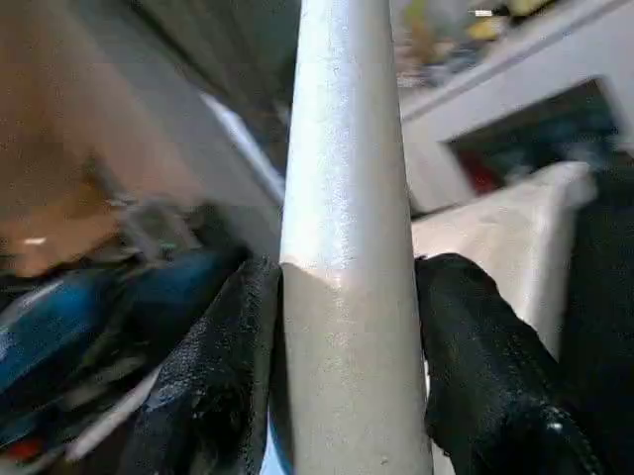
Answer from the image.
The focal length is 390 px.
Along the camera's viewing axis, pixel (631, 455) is 212mm out.
